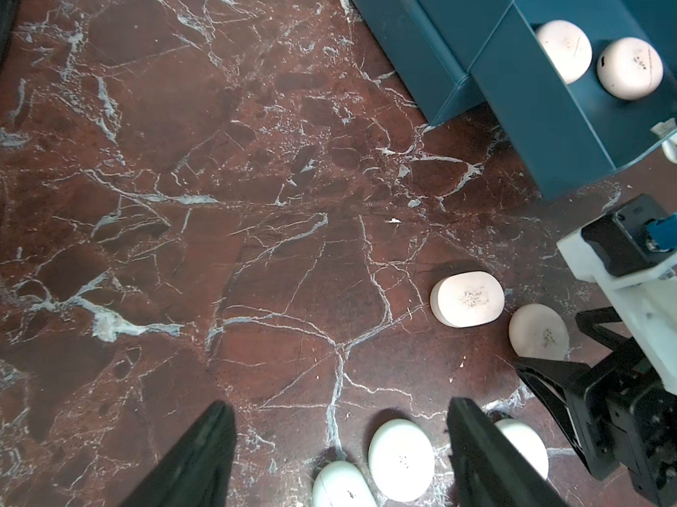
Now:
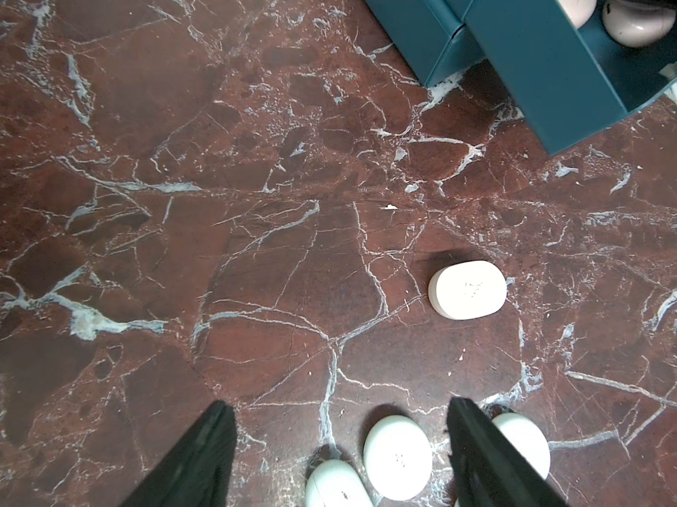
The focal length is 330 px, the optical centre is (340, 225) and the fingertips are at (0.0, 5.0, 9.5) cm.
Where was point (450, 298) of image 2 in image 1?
[451, 306]
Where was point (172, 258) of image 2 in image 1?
[189, 265]
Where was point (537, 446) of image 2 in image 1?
[536, 452]
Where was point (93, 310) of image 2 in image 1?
[114, 313]
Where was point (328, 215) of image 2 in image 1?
[336, 227]
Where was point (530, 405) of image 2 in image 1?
[529, 412]
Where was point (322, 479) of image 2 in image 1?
[328, 479]
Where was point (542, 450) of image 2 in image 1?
[541, 457]
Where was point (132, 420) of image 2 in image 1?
[148, 419]
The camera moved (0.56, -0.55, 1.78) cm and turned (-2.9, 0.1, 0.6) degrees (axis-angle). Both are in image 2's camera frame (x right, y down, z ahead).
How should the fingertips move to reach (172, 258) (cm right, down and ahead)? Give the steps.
In image 1: (189, 265)
Lens distortion: small
With the camera's turn undone = (189, 265) rotated by (2.9, -0.1, -0.6) degrees = (189, 250)
Disparity in x = 189 − 172 = 17 px
Pixels from centre = 189 − 340 = -151 px
Depth = (focal length × move right − pixels from centre × move ahead) / disparity = (330 × 0.56 − (-151) × 1.78) / 17 = (184.8 − (-268.78)) / 17 = 453.58 / 17 = 26.7 cm
Right of the camera ≈ -13.6 cm
Down from the camera ≈ 2.5 cm
Offset = (right, down, depth) − fingertips = (-13.6, 2.5, 26.7) − (0.0, 5.0, 9.5) = (-13.6, -2.5, 17.2) cm
Between the fingers? no
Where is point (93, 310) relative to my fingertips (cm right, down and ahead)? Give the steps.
In image 1: (114, 313)
Lens distortion: small
With the camera's turn undone = (114, 313) rotated by (2.9, -0.1, -0.6) degrees = (117, 298)
Disparity in x = 117 − 93 = 24 px
Pixels from centre = 117 − 340 = -223 px
Depth = (focal length × move right − pixels from centre × move ahead) / disparity = (330 × 0.56 − (-223) × 1.78) / 24 = (184.8 − (-396.94)) / 24 = 581.74 / 24 = 24.2 cm
Right of the camera ≈ -18.1 cm
Down from the camera ≈ 5.9 cm
Offset = (right, down, depth) − fingertips = (-18.1, 5.9, 24.2) − (0.0, 5.0, 9.5) = (-18.1, 0.9, 14.7) cm
Between the fingers? no
